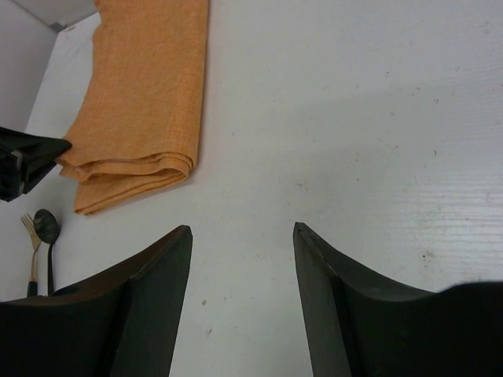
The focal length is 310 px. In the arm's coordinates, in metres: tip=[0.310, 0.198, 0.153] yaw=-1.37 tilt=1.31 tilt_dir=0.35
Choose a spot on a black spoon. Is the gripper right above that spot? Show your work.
Black spoon: at (48, 229)
Where the gripper would land: (326, 266)
Gap right in the image ≈ -0.402 m
Gap up in the image ≈ 0.085 m
Image right, in the arm's axes = (cos(yaw), sin(yaw)) = (cos(-1.37), sin(-1.37)) = (0.199, -0.980)
Image up, in the arm's axes = (-sin(yaw), cos(yaw)) = (0.980, 0.199)
Move = gap right × image right + gap up × image up = -0.402 × (0.199, -0.980) + 0.085 × (0.980, 0.199) = (0.003, 0.411) m
New position = tip + move = (0.310, 0.198) + (0.003, 0.411) = (0.313, 0.609) m
Distance to move = √(0.003² + 0.411²) = 0.411 m
Lined up (within 0.02 m)? 0.411 ≥ 0.02, so no
